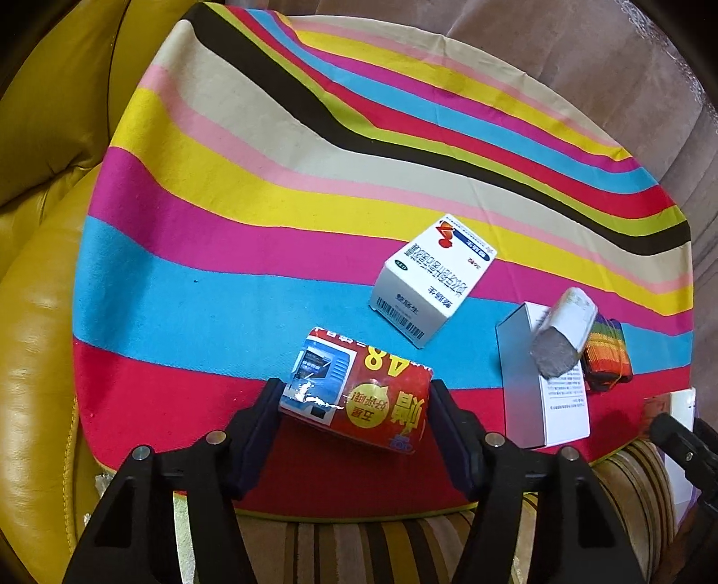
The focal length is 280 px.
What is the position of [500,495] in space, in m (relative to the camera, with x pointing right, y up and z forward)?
(0.036, -0.046, 0.050)

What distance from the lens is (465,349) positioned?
0.158 meters

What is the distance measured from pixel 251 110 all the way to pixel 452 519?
1.023ft

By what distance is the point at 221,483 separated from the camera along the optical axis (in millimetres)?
56

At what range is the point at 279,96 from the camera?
0.192m

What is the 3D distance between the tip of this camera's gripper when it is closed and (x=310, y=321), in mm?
42

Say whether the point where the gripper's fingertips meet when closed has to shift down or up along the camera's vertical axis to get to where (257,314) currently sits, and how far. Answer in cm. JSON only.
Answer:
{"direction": "up", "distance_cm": 3.2}

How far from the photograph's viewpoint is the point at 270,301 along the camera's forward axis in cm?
15.3

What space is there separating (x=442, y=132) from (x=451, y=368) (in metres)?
0.352

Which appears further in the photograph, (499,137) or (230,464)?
(499,137)

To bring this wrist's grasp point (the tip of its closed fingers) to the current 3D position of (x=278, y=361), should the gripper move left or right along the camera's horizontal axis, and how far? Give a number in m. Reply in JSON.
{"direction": "left", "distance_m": 0.039}

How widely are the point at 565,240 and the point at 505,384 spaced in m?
0.233

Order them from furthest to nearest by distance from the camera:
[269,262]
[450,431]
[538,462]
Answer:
[269,262] → [450,431] → [538,462]

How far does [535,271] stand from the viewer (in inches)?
8.17

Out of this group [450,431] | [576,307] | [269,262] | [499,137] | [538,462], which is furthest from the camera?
[499,137]

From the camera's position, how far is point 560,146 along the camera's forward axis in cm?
37.4

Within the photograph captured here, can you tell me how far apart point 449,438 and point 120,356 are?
0.170 metres

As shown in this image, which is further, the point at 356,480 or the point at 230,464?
the point at 356,480

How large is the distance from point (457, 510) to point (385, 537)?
0.133 feet

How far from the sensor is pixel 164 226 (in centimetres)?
13.9

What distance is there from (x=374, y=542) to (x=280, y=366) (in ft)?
0.324

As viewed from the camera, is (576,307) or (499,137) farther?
(499,137)

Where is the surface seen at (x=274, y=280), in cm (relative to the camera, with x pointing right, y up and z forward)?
(-4.8, 1.8, 16.0)

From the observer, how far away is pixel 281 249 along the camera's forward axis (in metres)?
0.172

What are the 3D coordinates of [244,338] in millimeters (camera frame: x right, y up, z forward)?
(-59, -15, 140)

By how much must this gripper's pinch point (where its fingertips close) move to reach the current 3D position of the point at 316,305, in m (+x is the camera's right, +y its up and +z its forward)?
(-0.021, 0.037, 0.026)

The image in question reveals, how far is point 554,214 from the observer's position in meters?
0.281
